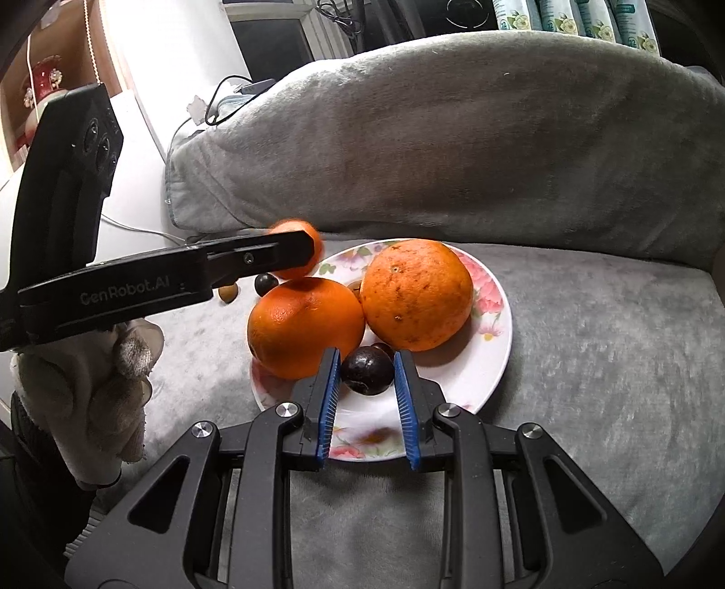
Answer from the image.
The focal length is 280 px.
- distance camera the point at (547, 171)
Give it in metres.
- about 0.177 m
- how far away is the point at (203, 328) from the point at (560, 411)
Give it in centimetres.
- about 34.5 cm
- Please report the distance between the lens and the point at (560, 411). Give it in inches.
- about 4.7 in
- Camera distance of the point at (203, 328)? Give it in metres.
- about 0.285 m
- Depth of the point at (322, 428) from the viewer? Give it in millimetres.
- about 73 mm
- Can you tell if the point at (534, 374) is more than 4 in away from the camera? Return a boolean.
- true
